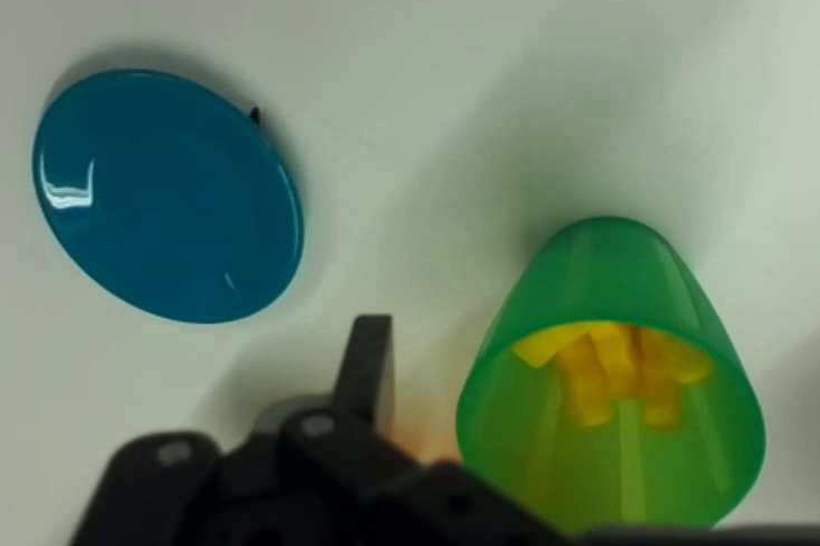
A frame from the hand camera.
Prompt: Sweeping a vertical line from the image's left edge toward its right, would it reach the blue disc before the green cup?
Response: Yes.

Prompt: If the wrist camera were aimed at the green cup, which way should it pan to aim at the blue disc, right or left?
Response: Left.

